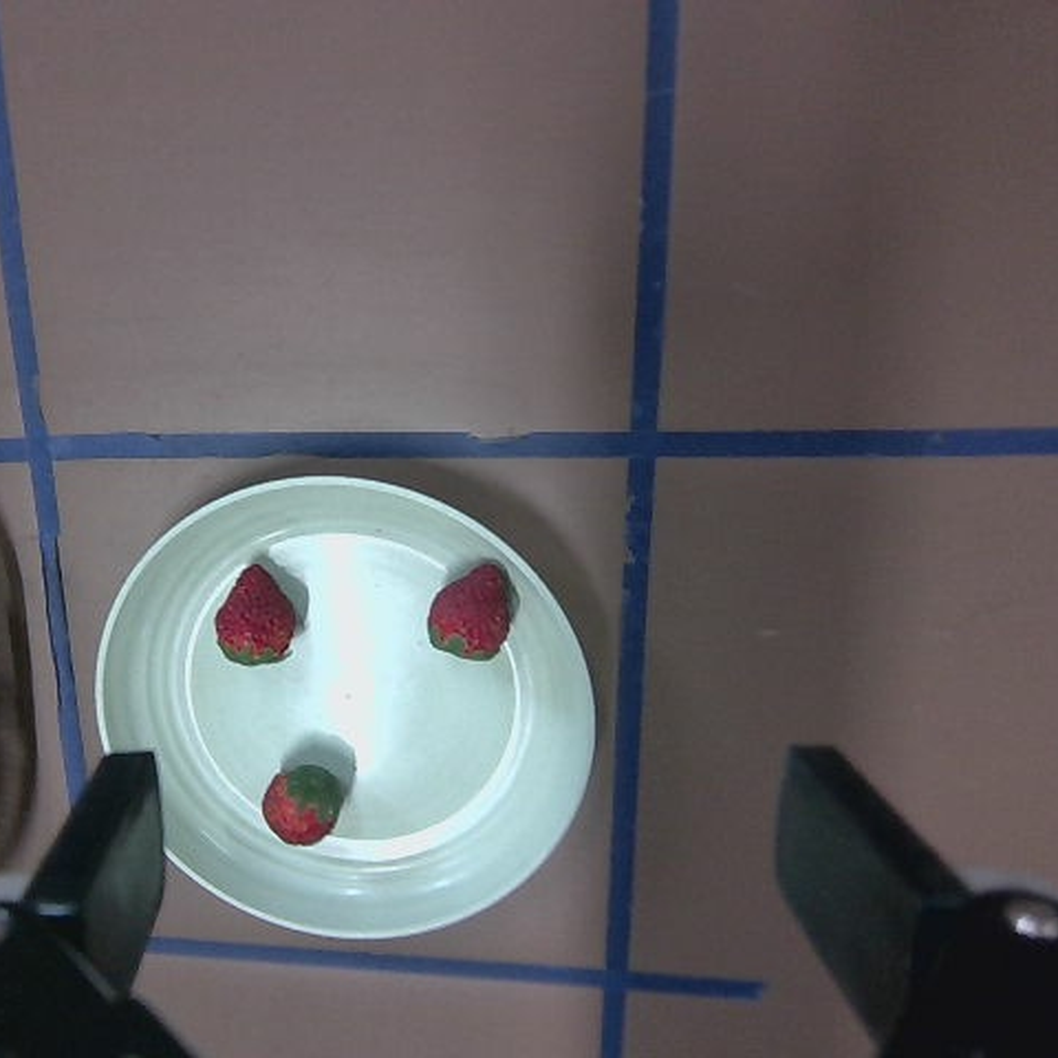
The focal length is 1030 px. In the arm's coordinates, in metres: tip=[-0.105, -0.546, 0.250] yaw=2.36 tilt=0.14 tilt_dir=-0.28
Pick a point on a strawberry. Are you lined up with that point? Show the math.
Strawberry: pixel (254, 622)
Going straight down, the gripper lands at: (511, 460)
Offset right in the picture: about -0.094 m
Offset up in the picture: about -0.057 m
Picture right, in the arm's axes = (cos(yaw), sin(yaw)) = (cos(2.36), sin(2.36)) = (-0.710, 0.704)
Picture up, in the arm's axes = (-sin(yaw), cos(yaw)) = (-0.704, -0.710)
Move = offset right * picture right + offset up * picture up = -0.094 * (-0.710, 0.704) + (-0.057) * (-0.704, -0.710) = (0.107, -0.026) m
New position = tip + move = (-0.105, -0.546) + (0.107, -0.026) = (0.002, -0.572) m
Length of the move = sqrt(0.107^2 + (-0.026)^2) = 0.110 m
Lined up (within 0.02 m)? 0.110 >= 0.02, so no
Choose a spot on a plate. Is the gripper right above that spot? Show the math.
Plate: pixel (470, 750)
Going straight down, the gripper lands at: (511, 460)
Offset right in the picture: about -0.015 m
Offset up in the picture: about -0.117 m
Picture right, in the arm's axes = (cos(yaw), sin(yaw)) = (cos(2.36), sin(2.36)) = (-0.710, 0.704)
Picture up, in the arm's axes = (-sin(yaw), cos(yaw)) = (-0.704, -0.710)
Move = offset right * picture right + offset up * picture up = -0.015 * (-0.710, 0.704) + (-0.117) * (-0.704, -0.710) = (0.093, 0.073) m
New position = tip + move = (-0.105, -0.546) + (0.093, 0.073) = (-0.012, -0.473) m
Length of the move = sqrt(0.093^2 + 0.073^2) = 0.118 m
Lined up (within 0.02 m)? 0.118 >= 0.02, so no
